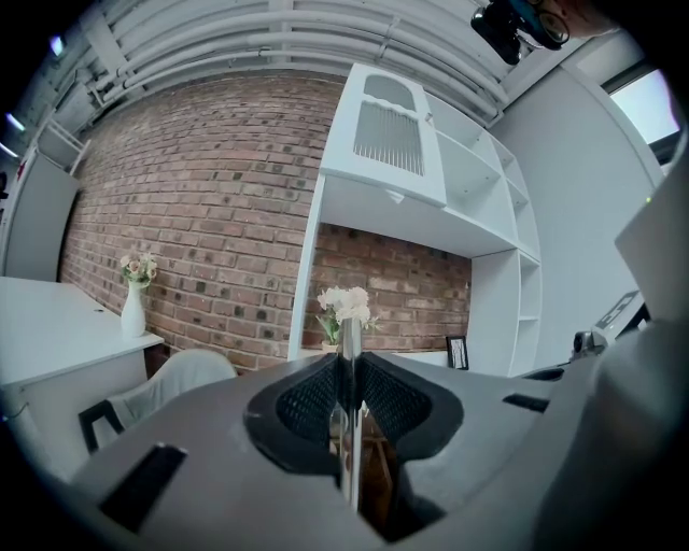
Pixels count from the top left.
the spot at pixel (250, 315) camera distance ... 522 mm
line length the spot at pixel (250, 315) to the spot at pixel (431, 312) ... 733 mm
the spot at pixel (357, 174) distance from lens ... 293 mm
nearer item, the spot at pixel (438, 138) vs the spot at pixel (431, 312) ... the spot at pixel (438, 138)
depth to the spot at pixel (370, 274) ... 623 mm
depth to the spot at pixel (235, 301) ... 515 mm
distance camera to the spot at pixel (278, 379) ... 64 mm
